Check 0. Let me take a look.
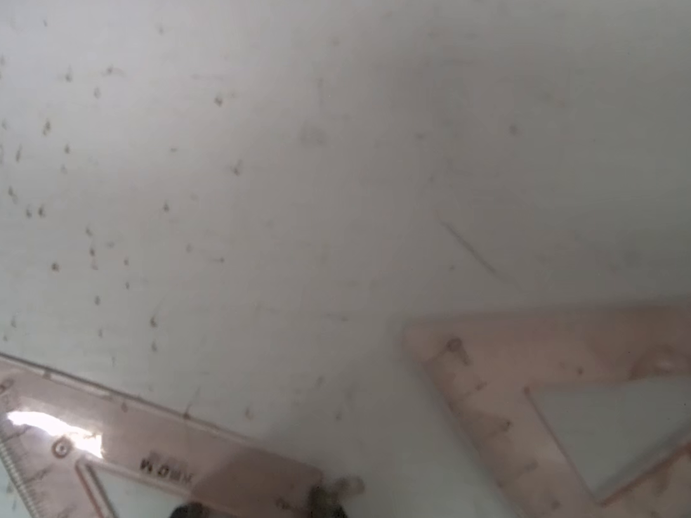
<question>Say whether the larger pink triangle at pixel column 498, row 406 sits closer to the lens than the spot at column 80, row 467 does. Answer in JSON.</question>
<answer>{"value": false}</answer>
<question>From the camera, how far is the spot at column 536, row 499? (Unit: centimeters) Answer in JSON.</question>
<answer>{"value_cm": 10.4}</answer>
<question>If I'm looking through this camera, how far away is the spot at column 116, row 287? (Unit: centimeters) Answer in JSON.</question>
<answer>{"value_cm": 8.3}</answer>
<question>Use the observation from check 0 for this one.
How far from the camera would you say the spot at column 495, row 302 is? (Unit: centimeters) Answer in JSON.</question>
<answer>{"value_cm": 10.1}</answer>
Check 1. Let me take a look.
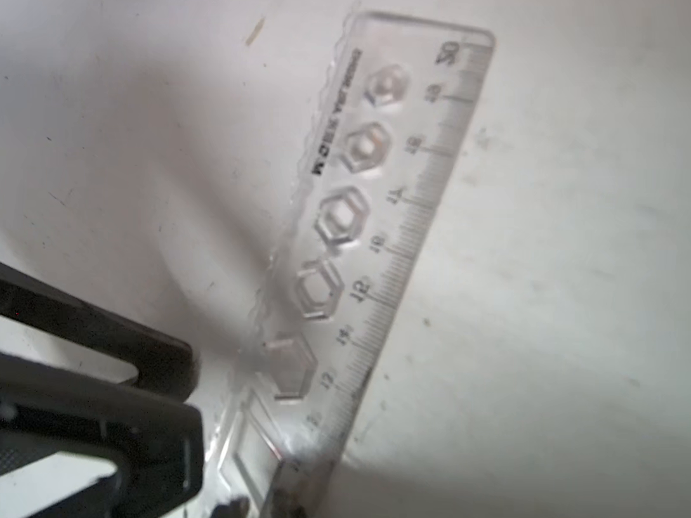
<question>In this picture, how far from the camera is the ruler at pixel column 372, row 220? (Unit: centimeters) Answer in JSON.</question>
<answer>{"value_cm": 9.5}</answer>
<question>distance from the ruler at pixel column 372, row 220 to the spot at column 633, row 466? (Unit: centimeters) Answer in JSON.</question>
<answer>{"value_cm": 5.6}</answer>
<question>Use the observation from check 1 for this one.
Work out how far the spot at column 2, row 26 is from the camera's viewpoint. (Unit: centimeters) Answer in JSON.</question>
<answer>{"value_cm": 18.5}</answer>
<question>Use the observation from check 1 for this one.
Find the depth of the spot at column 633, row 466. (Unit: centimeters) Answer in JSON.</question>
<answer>{"value_cm": 7.4}</answer>
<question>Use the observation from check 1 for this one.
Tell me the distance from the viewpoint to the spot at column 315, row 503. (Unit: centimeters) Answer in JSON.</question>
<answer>{"value_cm": 9.4}</answer>
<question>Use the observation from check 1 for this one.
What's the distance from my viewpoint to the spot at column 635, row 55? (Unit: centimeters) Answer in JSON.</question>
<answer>{"value_cm": 8.0}</answer>
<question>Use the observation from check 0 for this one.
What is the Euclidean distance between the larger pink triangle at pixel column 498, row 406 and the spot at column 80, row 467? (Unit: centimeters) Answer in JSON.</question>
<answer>{"value_cm": 9.2}</answer>
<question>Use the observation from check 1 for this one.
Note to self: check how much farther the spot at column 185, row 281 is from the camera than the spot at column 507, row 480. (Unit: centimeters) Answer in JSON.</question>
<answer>{"value_cm": 3.1}</answer>
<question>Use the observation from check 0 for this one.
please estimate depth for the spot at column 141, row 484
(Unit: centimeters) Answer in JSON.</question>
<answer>{"value_cm": 8.4}</answer>
